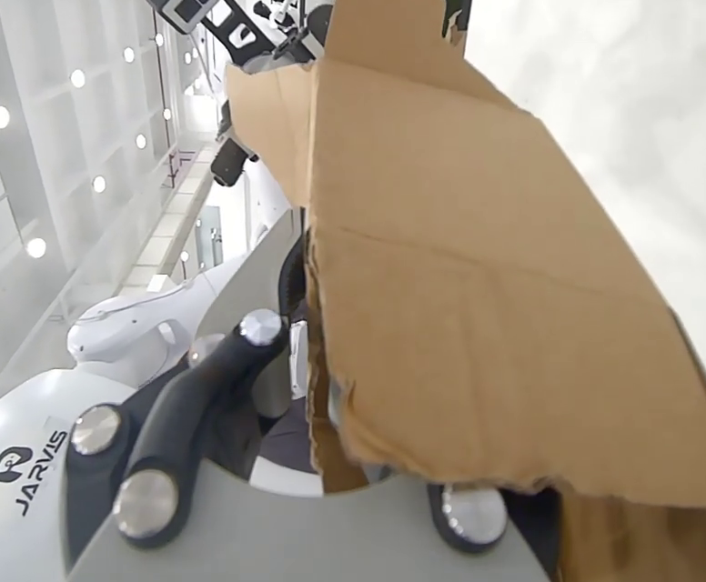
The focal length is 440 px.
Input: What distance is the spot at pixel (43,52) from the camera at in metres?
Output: 4.402 m.
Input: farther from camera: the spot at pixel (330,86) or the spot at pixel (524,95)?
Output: The spot at pixel (524,95).
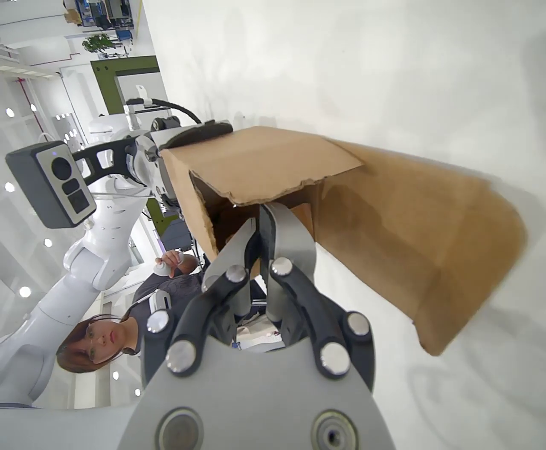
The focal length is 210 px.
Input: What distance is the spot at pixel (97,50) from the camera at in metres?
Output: 4.214 m.
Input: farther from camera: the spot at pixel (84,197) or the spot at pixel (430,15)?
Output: The spot at pixel (84,197).
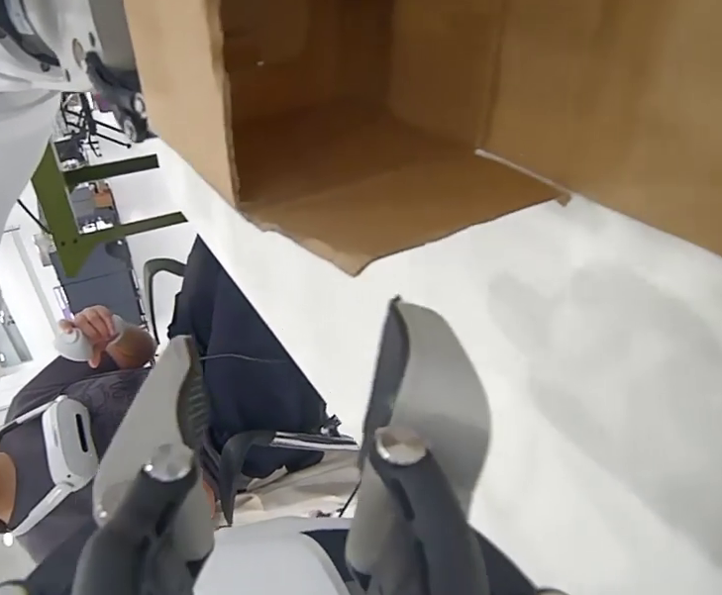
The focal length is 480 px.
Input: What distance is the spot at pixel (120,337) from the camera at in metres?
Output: 0.882 m.
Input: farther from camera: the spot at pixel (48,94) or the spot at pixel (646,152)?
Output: The spot at pixel (48,94).
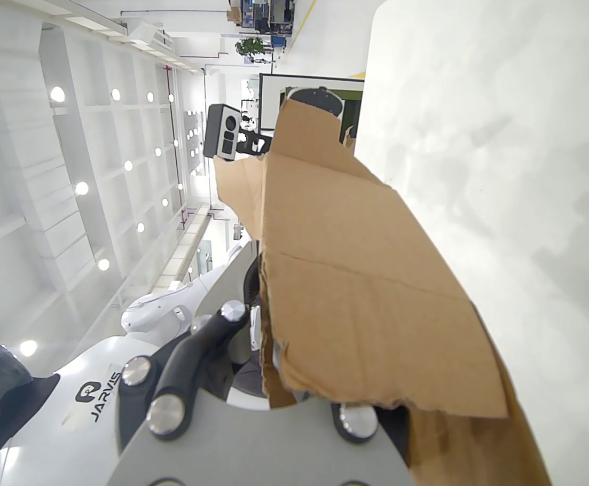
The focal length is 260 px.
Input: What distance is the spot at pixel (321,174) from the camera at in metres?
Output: 0.122 m.
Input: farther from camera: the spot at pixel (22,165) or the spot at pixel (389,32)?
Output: The spot at pixel (22,165).
